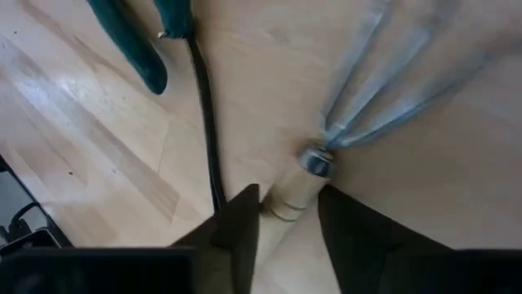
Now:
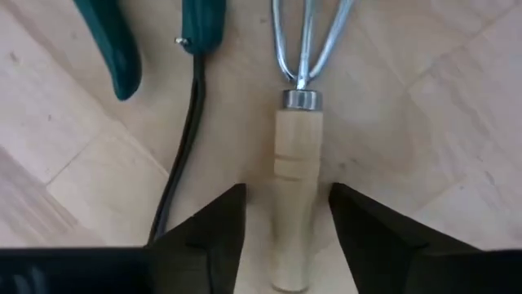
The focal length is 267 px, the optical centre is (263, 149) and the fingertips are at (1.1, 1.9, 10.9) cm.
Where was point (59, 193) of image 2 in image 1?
[164, 176]
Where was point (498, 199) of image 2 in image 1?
out of view
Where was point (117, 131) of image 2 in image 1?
[175, 121]
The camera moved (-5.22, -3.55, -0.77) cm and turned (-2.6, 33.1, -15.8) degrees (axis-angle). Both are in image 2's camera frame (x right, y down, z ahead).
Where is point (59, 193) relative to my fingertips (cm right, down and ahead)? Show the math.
In image 1: (164, 176)
Lens distortion: small
With the camera's turn undone = (164, 176) rotated by (2.6, -33.1, 15.8) degrees = (-99, 101)
Shift in x = -99 - 59 = -158 px
Pixels from centre = -99 - 263 = -362 px
Depth = (focal length × move right - pixels from centre × move ahead) / shift = (267 × (-5.22) - (-362) × (-0.77)) / (-158) = (-1393.74 - 278.74) / (-158) = -1672.48 / (-158) = 10.6 cm
Right of the camera = (x - centre x) × depth / focal length = (59 - 263) × 10.6 / 267 = -8.1 cm
Down from the camera = (y - centre y) × depth / focal length = (193 - 149) × 10.6 / 267 = 1.7 cm
From the fingertips = (right, down, depth) - fingertips = (-8.1, 1.7, 10.6) - (1.1, 1.9, 10.9) = (-9.2, -0.2, -0.3) cm
Between the fingers? no
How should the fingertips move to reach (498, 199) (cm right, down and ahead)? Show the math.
In image 1: out of view, so can't triangulate
Depth by eye ≈ 10.3 cm
Right of the camera ≈ 9.2 cm
Down from the camera ≈ 2.0 cm
From the fingertips = (right, down, depth) - fingertips = (9.2, 2.0, 10.3) - (1.1, 1.9, 10.9) = (8.1, 0.1, -0.6) cm
Between the fingers? no
